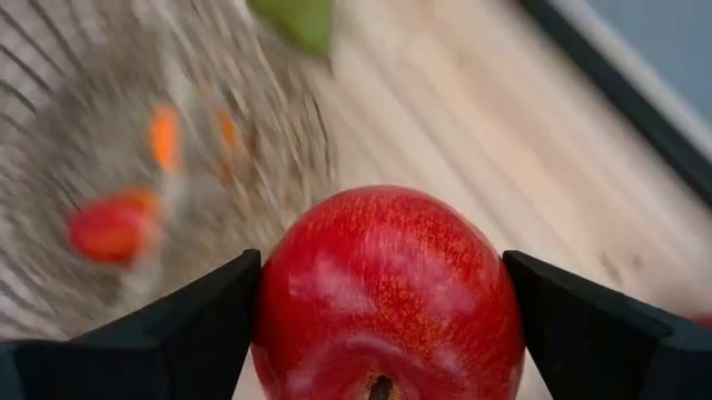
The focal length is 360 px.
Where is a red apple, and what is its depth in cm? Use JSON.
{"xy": [389, 310], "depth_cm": 7.6}
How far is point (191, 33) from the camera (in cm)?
34.3
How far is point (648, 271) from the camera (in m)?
0.283
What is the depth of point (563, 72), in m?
0.309
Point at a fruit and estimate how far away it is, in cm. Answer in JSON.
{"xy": [105, 223], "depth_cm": 29.5}
